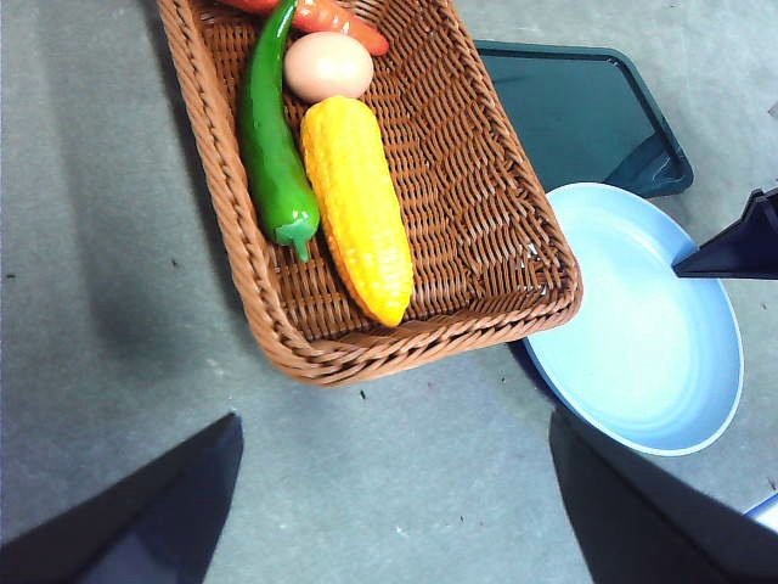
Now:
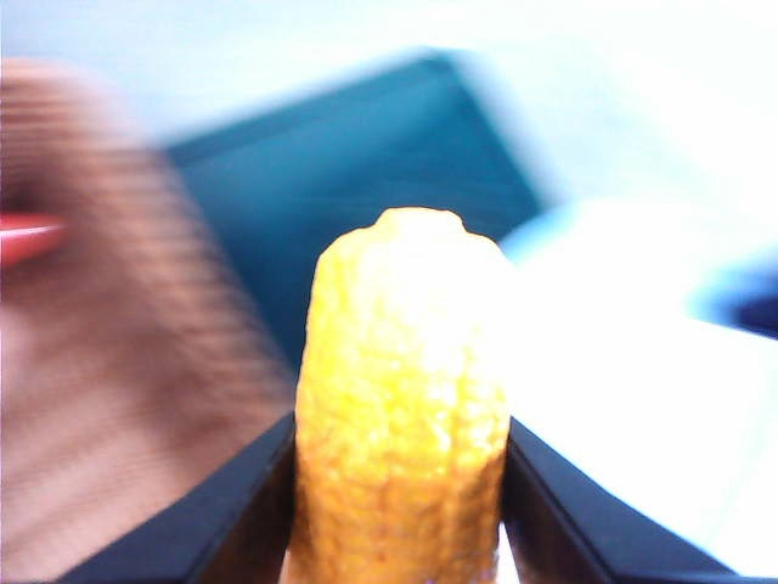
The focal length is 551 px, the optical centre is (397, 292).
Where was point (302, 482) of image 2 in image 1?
moved
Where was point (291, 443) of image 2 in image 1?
on the gripper
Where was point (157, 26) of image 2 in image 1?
out of view
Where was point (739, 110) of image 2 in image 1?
out of view
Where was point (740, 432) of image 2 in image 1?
out of view
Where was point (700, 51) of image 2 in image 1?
out of view
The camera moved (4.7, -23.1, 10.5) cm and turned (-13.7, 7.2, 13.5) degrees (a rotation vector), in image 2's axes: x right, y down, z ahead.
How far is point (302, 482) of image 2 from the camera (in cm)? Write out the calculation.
Match in image 1: it moved, so can't triangulate
Depth ≈ 9.8 cm
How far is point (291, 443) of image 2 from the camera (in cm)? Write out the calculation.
Match in image 1: it moves with the camera, so can't triangulate
Depth ≈ 10.5 cm
